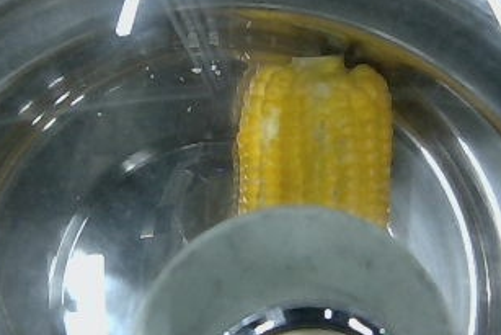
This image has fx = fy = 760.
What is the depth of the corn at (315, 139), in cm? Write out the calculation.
Real span ≈ 5.1 cm
Opposite edges: (235, 134), (393, 144)
Span in the image = √((393 - 235)² + (144 - 134)²) = 158 px
Depth = focal length · real span / span in the image = 760 · 5.1 / 158 = 24.5 cm
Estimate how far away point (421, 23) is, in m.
0.222
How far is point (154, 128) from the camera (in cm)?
26.6
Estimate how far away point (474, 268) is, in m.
0.268
